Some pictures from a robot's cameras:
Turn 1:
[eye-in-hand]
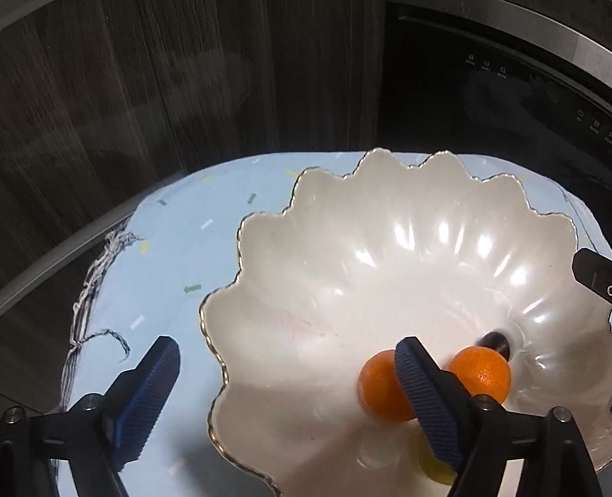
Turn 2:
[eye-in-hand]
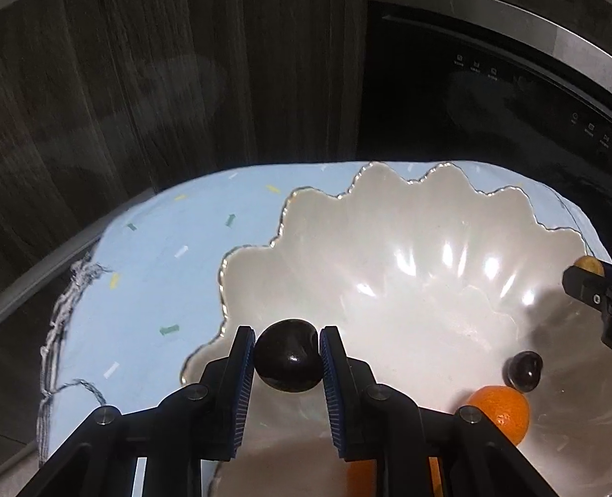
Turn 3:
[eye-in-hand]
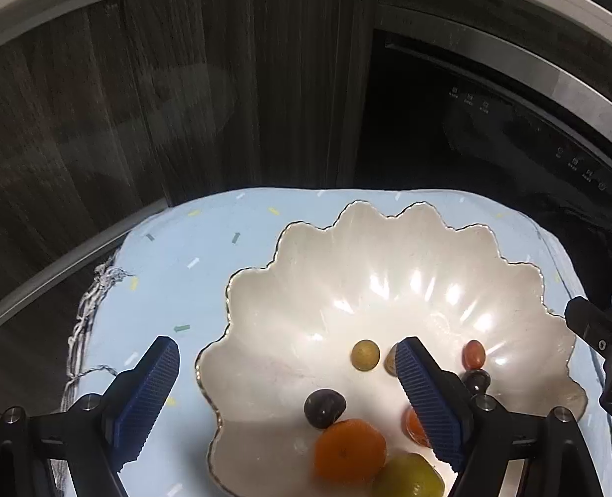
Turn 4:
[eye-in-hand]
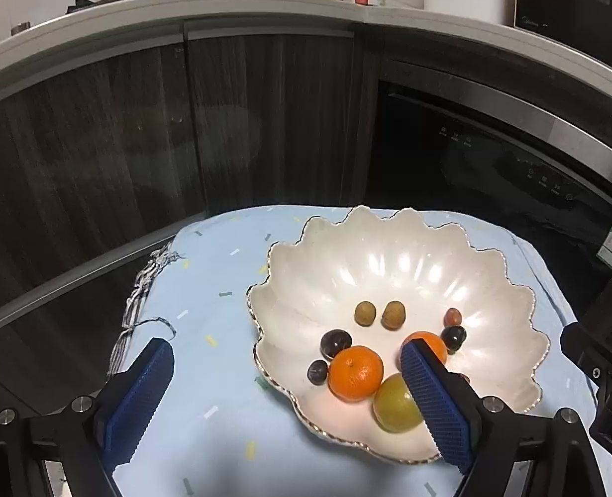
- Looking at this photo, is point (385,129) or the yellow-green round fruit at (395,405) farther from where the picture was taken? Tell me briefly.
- The more distant is point (385,129).
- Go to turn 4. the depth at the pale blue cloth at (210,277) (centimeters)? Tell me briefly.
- 34.9 cm or so.
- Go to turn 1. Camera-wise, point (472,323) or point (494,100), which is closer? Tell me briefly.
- Closer: point (472,323)
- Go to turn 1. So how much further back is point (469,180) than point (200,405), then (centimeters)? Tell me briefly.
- Depth difference is 5.6 cm.
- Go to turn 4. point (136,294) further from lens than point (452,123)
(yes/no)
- no
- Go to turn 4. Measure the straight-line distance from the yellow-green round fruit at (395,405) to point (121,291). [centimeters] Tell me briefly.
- Roughly 50.6 cm in a straight line.
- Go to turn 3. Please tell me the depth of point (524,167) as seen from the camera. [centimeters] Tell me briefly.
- Depth: 37.2 cm.
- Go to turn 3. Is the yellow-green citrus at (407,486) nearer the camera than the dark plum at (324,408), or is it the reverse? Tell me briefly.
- the yellow-green citrus
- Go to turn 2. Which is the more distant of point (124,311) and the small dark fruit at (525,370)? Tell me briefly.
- Point (124,311), by depth.
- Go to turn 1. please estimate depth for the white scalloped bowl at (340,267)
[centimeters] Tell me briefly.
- 22.6 cm.
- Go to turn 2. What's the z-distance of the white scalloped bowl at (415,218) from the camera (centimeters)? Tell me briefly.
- The camera is 21.4 cm from the white scalloped bowl at (415,218).
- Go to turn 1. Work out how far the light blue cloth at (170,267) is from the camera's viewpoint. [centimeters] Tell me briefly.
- About 24.5 cm from the camera.
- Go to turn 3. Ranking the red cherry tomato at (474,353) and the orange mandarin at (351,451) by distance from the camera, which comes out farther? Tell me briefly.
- My answer is the red cherry tomato.
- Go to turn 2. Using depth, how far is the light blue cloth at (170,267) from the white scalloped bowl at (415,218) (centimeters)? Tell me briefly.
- Just about 19.4 cm.
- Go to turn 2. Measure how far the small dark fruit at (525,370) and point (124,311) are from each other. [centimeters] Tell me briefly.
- The distance is about 28.8 cm.
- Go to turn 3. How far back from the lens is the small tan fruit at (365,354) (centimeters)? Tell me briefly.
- Maybe 21.3 cm.
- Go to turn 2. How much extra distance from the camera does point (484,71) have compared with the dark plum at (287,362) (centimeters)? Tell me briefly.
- 23.0 cm, approximately.
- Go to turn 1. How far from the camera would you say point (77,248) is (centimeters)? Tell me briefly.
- Estimated at 35.9 cm.
